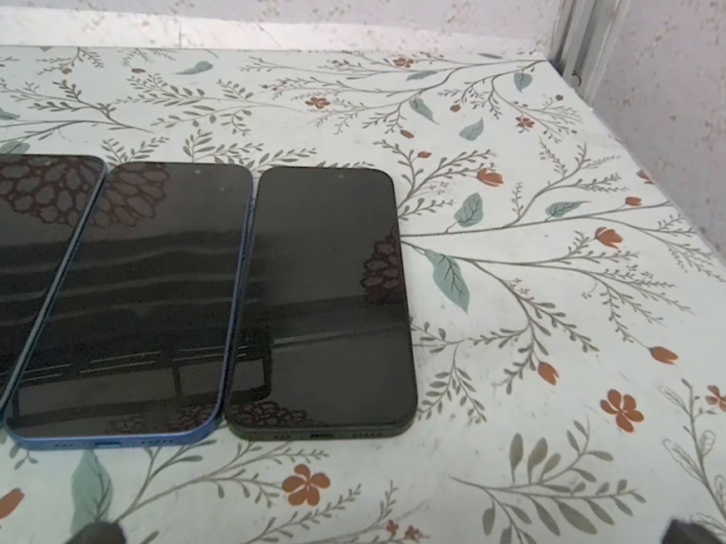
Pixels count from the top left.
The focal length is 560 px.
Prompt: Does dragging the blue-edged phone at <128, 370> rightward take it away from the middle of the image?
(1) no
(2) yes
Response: 1

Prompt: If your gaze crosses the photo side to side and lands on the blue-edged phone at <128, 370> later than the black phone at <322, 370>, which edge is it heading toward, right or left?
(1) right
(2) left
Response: 2

